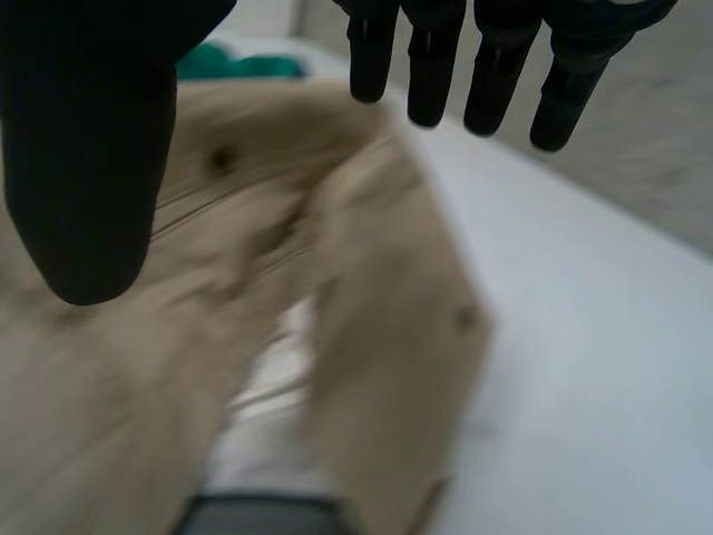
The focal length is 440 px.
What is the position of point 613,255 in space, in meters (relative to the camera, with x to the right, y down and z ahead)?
(0.321, -0.010, 0.537)

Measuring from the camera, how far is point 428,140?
688 mm

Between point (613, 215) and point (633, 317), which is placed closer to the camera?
point (633, 317)

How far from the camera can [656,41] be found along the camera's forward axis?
1.818ft

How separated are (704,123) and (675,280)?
20.6 centimetres

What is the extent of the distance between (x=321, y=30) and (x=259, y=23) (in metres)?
0.131

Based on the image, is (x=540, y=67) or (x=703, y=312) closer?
(x=703, y=312)

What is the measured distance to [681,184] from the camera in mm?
584

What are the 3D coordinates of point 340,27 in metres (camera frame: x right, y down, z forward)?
(-0.025, -0.487, 0.898)

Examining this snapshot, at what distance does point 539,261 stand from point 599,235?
139 millimetres

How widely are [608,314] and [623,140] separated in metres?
0.309

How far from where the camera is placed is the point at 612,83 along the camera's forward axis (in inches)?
23.70

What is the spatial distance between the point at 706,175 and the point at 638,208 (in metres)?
0.087

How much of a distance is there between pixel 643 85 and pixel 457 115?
284 mm

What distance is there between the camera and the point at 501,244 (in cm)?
49.9

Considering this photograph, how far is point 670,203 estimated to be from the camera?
23.56 inches

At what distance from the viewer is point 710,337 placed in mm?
444

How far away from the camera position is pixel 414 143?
672mm

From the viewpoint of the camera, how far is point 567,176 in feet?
2.235

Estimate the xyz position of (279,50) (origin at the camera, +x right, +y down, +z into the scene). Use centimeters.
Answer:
(-14.8, -42.9, 87.9)
